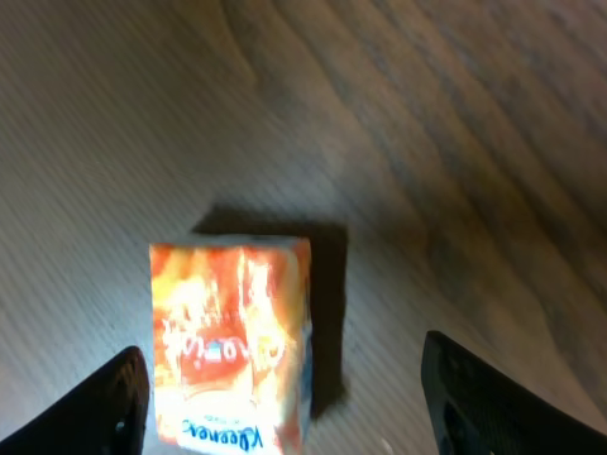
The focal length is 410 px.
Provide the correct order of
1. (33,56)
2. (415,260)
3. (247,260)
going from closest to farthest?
(247,260)
(415,260)
(33,56)

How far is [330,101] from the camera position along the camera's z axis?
141 millimetres

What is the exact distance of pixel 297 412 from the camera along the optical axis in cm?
12.7

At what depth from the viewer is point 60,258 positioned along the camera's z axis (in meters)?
0.180

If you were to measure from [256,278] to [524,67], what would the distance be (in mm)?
101

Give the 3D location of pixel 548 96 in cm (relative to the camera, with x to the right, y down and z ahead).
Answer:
(7.2, -3.9, 12.6)

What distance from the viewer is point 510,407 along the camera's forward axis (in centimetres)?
6.4

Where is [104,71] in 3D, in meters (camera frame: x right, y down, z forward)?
(-0.082, -0.064, 0.162)

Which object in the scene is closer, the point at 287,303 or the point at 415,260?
the point at 287,303

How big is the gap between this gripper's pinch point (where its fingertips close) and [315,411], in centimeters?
7.4

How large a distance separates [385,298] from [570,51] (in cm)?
9.3

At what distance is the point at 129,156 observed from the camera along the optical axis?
0.164 metres

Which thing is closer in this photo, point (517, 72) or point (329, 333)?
point (517, 72)

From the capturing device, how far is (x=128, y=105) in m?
0.161

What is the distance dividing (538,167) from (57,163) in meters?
0.186

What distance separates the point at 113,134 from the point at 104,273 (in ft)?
0.199

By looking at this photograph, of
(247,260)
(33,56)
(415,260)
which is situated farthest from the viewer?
(33,56)

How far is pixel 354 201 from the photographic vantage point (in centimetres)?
14.4

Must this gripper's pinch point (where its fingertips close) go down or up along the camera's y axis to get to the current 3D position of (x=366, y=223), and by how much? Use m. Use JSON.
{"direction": "up", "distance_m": 0.036}

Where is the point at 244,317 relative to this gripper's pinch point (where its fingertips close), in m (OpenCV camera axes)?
(-0.010, -0.008, 0.026)

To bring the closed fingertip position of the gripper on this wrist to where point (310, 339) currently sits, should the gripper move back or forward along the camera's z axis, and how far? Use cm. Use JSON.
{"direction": "forward", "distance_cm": 5.0}

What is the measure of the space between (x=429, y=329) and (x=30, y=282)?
0.588ft

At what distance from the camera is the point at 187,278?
0.408 ft

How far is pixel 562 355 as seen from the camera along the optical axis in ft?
0.440

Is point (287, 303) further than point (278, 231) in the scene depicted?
No

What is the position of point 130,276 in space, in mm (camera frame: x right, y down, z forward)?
(-75, 21, 172)

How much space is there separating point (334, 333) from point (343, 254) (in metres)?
0.030
